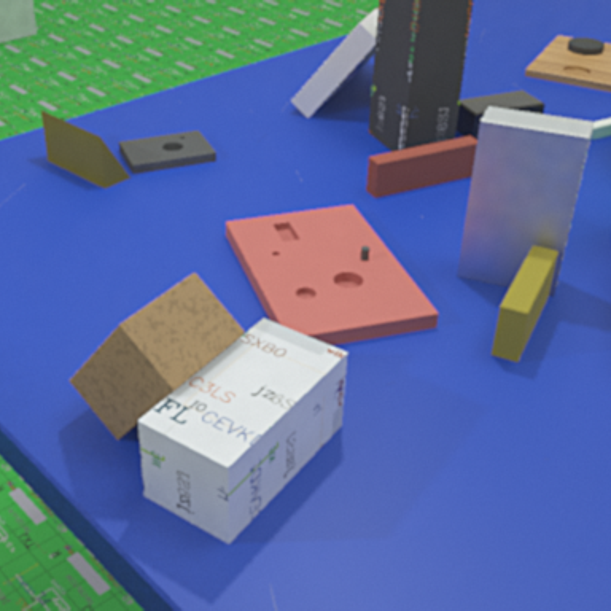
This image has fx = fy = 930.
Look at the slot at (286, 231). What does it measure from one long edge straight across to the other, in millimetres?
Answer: 13
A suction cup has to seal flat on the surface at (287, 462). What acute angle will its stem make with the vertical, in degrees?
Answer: 90
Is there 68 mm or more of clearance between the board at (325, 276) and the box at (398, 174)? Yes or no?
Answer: no
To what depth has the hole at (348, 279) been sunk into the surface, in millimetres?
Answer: 7
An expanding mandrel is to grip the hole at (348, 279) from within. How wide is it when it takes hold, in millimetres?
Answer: 20
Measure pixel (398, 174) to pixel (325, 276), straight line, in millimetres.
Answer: 155
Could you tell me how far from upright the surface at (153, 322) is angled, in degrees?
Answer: 52
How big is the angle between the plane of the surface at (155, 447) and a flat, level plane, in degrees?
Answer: 90
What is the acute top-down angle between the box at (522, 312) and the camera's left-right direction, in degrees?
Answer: 65
